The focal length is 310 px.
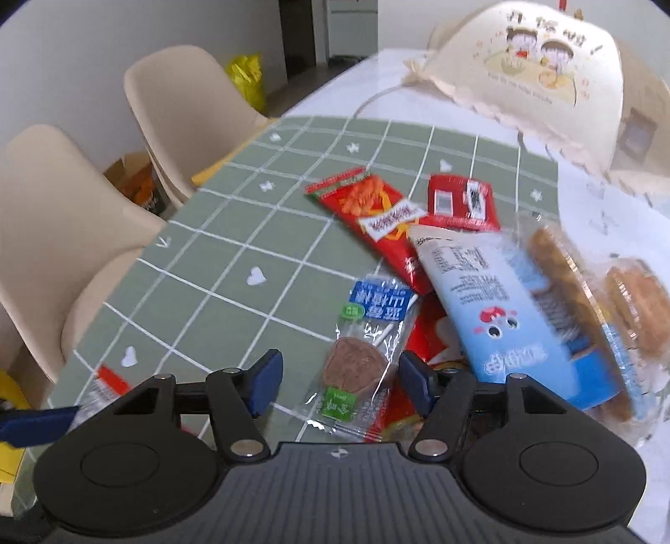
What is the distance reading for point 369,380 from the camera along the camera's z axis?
0.151 meters

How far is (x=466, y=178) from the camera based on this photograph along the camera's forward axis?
274 mm

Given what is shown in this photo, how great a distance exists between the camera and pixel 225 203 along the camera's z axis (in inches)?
10.29

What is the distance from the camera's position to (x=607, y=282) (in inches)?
6.50

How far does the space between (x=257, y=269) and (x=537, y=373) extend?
0.600 feet

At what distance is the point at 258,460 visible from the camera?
0.053m

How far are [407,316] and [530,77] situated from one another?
0.448 m

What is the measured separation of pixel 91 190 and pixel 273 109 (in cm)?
202.9

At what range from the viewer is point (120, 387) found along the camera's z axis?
0.517ft

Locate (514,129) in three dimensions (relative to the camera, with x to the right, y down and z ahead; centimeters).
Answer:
(25.6, -22.5, 36.5)

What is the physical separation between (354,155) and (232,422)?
291mm

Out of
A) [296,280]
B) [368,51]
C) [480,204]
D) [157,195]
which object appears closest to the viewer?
[296,280]

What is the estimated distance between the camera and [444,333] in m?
0.166

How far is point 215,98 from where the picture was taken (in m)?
0.789

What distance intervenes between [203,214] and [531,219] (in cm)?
29.4

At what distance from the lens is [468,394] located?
0.076 m

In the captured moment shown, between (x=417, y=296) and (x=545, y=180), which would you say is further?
(x=545, y=180)

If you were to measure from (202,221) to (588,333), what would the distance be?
0.302 m

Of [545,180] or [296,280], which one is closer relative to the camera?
[296,280]

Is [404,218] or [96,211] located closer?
[404,218]

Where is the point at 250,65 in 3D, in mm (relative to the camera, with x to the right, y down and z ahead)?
(-640, -1553, 1774)

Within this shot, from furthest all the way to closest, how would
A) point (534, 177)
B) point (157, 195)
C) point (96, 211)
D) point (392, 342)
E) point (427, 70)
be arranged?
point (157, 195), point (96, 211), point (427, 70), point (534, 177), point (392, 342)

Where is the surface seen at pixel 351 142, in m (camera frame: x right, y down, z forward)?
(0.013, -0.153, 0.316)
